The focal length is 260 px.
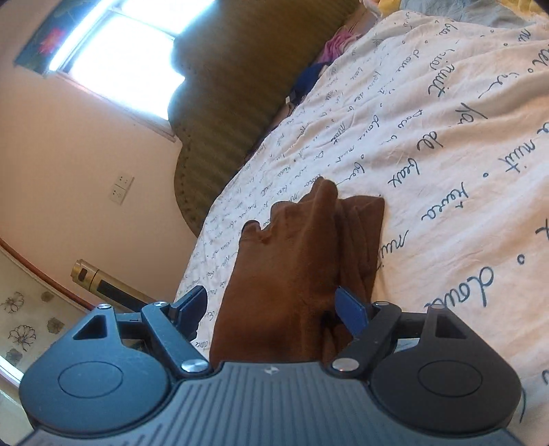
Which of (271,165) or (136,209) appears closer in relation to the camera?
(271,165)

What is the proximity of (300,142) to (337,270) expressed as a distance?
388mm

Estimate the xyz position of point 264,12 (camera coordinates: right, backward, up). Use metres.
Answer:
(-0.051, -1.171, 1.373)

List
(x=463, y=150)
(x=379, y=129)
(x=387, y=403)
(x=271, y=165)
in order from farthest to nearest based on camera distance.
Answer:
1. (x=271, y=165)
2. (x=379, y=129)
3. (x=463, y=150)
4. (x=387, y=403)

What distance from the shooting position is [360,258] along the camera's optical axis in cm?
19.6

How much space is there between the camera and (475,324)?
9.6 centimetres

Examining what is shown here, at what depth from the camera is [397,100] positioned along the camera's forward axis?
239mm

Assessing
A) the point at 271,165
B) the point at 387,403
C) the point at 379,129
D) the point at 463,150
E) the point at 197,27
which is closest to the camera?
the point at 387,403

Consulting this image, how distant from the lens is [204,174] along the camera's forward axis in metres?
1.277

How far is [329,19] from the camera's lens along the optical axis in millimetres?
1270

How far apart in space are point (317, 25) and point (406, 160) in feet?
5.503

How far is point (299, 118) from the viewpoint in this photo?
1.920 feet

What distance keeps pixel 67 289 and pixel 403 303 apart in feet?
5.641

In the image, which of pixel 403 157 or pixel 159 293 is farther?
pixel 159 293

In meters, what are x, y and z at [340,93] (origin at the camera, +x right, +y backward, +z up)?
(0.134, -0.444, 0.273)

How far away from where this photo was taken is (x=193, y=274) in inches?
28.00

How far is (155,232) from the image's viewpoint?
127.7cm

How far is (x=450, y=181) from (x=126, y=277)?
4.826 ft

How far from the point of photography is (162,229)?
1.287 metres

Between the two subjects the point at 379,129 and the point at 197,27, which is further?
the point at 197,27

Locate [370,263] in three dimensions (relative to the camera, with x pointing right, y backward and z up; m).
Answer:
(0.078, -0.193, -0.026)

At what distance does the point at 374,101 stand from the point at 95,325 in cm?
35.2

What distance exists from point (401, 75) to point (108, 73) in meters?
1.610
